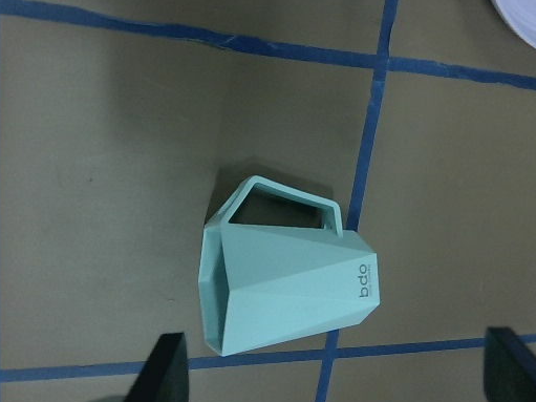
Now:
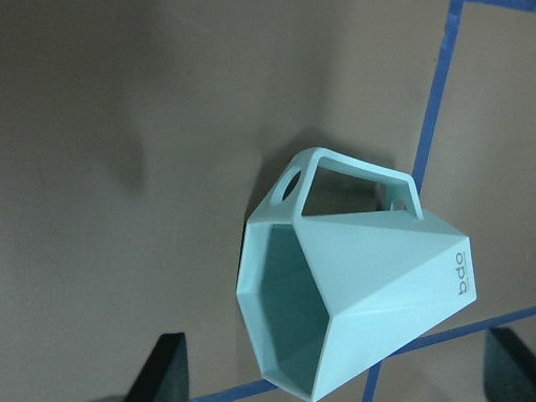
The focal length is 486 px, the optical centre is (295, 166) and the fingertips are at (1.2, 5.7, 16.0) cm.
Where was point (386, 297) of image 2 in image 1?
[283, 285]
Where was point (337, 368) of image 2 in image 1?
[241, 334]
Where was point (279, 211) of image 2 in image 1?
[219, 218]
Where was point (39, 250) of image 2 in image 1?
[58, 232]
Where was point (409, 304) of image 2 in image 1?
[306, 295]
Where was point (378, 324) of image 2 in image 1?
[278, 306]
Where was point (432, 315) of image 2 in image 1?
[330, 308]
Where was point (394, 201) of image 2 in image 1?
[326, 222]
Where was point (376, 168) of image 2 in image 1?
[304, 194]
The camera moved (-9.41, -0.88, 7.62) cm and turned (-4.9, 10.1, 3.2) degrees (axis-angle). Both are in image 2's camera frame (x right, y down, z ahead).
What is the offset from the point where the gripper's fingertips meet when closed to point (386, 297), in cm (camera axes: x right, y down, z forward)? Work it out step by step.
Match in image 1: (283, 285)
Lens distortion: small
With the camera's turn undone = (283, 285) rotated by (4.9, -10.1, -3.2) degrees = (203, 246)
Disparity in x = 203 - 386 = -183 px
Pixels from centre = 203 - 295 = -92 px
Depth = (focal length · move right - pixels from centre · move ahead) / disparity = (486 · (-9.41) - (-92) · 7.62) / (-183) = (-4573.26 - (-701.04)) / (-183) = -3872.22 / (-183) = 21.2 cm
Right of the camera = (x - centre x) · depth / focal length = (386 - 295) · 21.2 / 486 = 4.0 cm
Down from the camera = (y - centre y) · depth / focal length = (297 - 166) · 21.2 / 486 = 5.7 cm
Offset = (right, down, depth) - fingertips = (4.0, 5.7, 21.2) - (1.2, 5.7, 16.0) = (2.8, 0.0, 5.2) cm
If I closed now, would that point be between the fingertips? no
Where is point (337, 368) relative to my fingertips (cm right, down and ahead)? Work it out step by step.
Match in image 1: (241, 334)
Lens distortion: small
With the camera's turn undone = (241, 334) rotated by (4.9, -10.1, -3.2) degrees = (163, 299)
Disparity in x = 163 - 337 = -174 px
Pixels from centre = 163 - 295 = -132 px
Depth = (focal length · move right - pixels from centre · move ahead) / disparity = (486 · (-9.41) - (-132) · 7.62) / (-174) = (-4573.26 - (-1005.84)) / (-174) = -3567.42 / (-174) = 20.5 cm
Right of the camera = (x - centre x) · depth / focal length = (337 - 295) · 20.5 / 486 = 1.8 cm
Down from the camera = (y - centre y) · depth / focal length = (368 - 166) · 20.5 / 486 = 8.5 cm
Offset = (right, down, depth) - fingertips = (1.8, 8.5, 20.5) - (1.2, 5.7, 16.0) = (0.6, 2.8, 4.5) cm
If I closed now, would that point be between the fingertips? no
